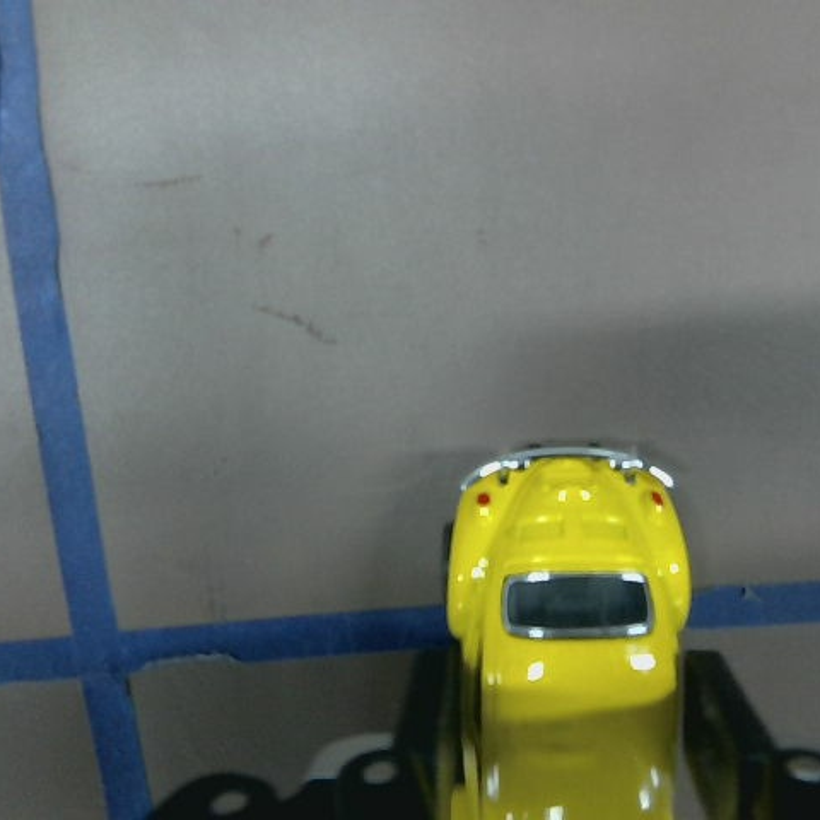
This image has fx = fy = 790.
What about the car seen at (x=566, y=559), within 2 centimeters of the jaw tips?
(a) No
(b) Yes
(a) No
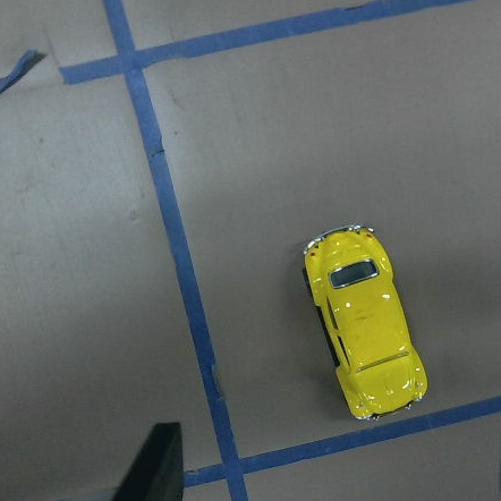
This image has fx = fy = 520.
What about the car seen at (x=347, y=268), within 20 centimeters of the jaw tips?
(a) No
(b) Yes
(b) Yes
